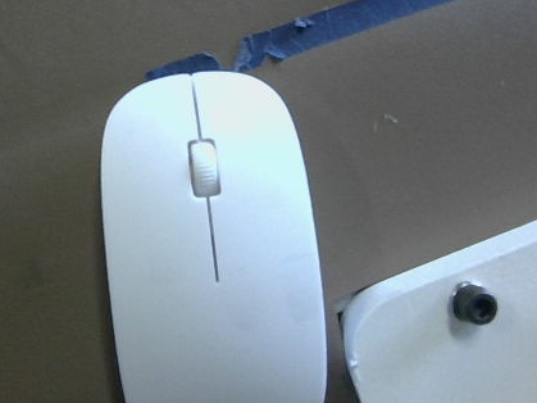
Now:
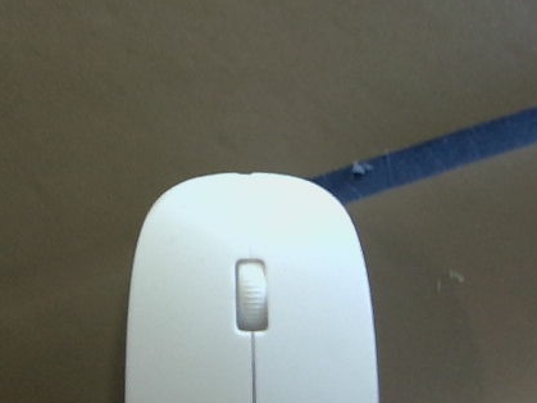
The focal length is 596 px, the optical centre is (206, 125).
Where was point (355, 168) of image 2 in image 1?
[298, 23]
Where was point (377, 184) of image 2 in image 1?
[318, 37]
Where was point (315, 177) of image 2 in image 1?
[262, 33]
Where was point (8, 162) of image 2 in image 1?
out of view
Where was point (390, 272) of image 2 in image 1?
[331, 117]
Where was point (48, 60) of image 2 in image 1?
out of view
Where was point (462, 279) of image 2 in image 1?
[396, 121]
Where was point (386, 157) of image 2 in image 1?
[326, 12]
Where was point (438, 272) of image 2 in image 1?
[375, 116]
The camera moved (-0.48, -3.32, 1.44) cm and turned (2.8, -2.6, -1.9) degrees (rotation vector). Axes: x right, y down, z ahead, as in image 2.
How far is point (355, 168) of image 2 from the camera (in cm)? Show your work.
In image 1: (298, 23)
Lens distortion: small
Without the rotation = (298, 23) rotated by (-2.8, 2.6, 1.9) degrees = (328, 56)
Disparity in y = 56 − 168 = -112 px
Pixels from centre = 56 − 125 = -69 px
Depth = (focal length × move down − pixels from centre × move ahead) / disparity = (596 × (-3.32) − (-69) × 1.44) / (-112) = (-1978.72 − (-99.36)) / (-112) = -1879.36 / (-112) = 16.8 cm
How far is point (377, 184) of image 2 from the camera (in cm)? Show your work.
In image 1: (318, 37)
Lens distortion: small
Without the rotation = (318, 37) rotated by (-2.8, 2.6, 1.9) degrees = (348, 70)
Disparity in y = 70 − 184 = -114 px
Pixels from centre = 70 − 125 = -55 px
Depth = (focal length × move down − pixels from centre × move ahead) / disparity = (596 × (-3.32) − (-55) × 1.44) / (-114) = (-1978.72 − (-79.2)) / (-114) = -1899.52 / (-114) = 16.7 cm
